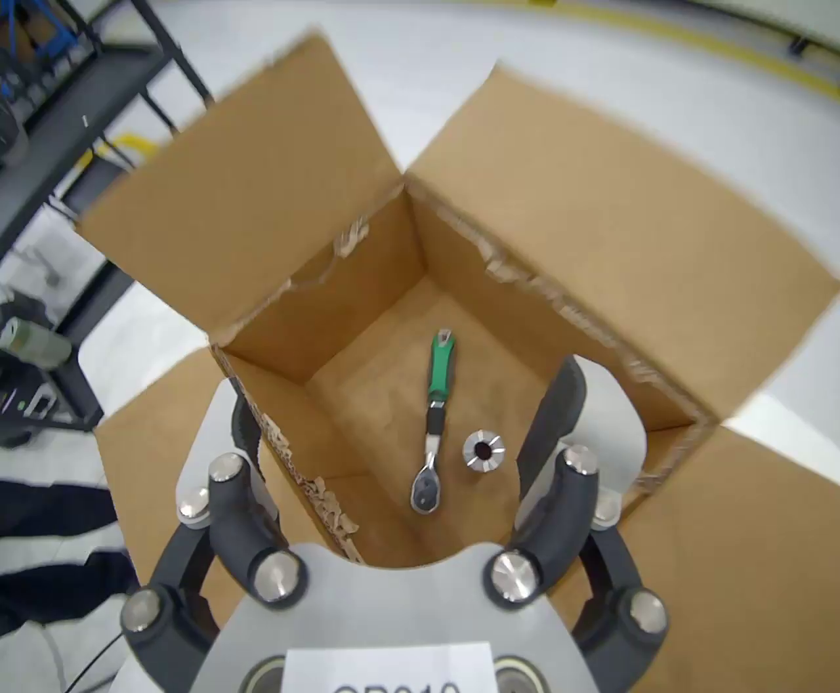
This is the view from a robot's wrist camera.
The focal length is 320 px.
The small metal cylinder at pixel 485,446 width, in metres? Looks like 0.043 metres.
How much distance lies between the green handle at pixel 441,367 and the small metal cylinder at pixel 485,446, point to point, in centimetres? Estimated: 9.9 centimetres.
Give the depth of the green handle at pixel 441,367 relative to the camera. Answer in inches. I'd say 14.4 inches.
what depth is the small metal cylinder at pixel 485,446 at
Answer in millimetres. It's roughly 347 millimetres from the lens.
